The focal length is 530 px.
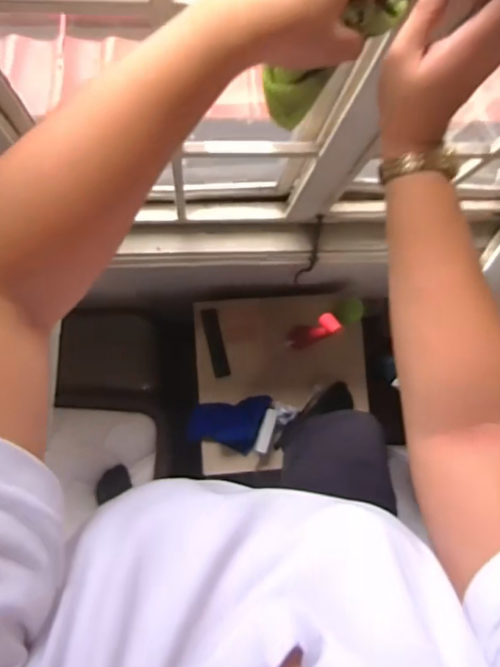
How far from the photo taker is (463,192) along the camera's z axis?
93.9 centimetres

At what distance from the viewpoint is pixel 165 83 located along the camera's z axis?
0.276m

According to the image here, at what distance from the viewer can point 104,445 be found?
4.432 feet

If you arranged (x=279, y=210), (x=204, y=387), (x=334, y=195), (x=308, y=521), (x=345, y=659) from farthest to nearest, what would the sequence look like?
(x=204, y=387) → (x=279, y=210) → (x=334, y=195) → (x=308, y=521) → (x=345, y=659)

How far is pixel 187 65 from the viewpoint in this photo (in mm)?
284

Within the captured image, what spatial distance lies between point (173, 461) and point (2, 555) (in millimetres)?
1225

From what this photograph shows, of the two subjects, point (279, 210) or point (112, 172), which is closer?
point (112, 172)

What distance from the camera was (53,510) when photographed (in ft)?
0.737

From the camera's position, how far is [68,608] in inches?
8.89

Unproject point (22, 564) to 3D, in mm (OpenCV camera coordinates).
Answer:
(-87, 88, 202)

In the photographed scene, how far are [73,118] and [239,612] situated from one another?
25.2 centimetres

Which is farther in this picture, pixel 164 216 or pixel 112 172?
pixel 164 216

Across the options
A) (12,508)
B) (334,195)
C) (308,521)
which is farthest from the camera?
(334,195)

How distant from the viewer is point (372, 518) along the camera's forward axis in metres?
0.325

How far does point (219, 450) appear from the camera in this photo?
1262mm

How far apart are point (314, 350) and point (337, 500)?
0.901 metres

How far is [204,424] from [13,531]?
3.475 feet

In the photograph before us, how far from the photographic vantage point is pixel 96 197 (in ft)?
0.859

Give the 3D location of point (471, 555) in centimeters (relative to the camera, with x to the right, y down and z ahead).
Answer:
(12.7, 12.7, 30.3)

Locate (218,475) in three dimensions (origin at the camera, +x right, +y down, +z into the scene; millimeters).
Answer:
(-74, 337, 1251)

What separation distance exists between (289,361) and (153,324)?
41.8cm

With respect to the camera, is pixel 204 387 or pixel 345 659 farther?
pixel 204 387

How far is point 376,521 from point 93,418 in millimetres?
1149
